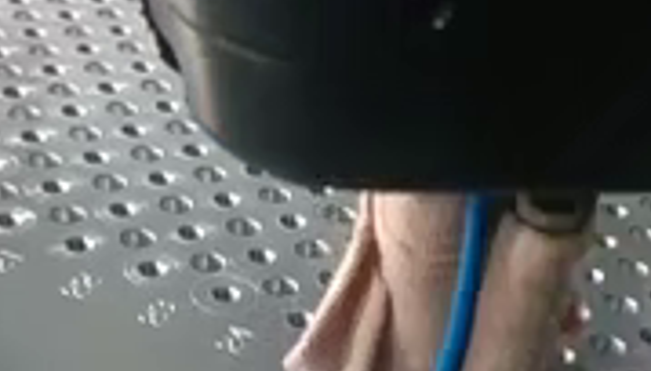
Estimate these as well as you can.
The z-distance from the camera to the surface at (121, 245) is 28.0cm.
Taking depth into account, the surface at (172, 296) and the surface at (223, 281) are 1.4cm apart.
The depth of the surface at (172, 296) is 26.4cm.
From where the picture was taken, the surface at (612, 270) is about 29.7cm away.
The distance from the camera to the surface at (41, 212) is 28.8cm.
